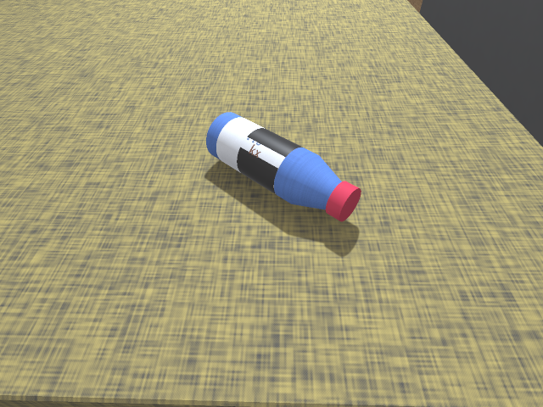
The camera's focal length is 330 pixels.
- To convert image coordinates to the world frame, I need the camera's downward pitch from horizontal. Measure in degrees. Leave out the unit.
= 46
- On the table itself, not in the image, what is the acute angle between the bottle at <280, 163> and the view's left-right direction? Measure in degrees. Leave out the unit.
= 43
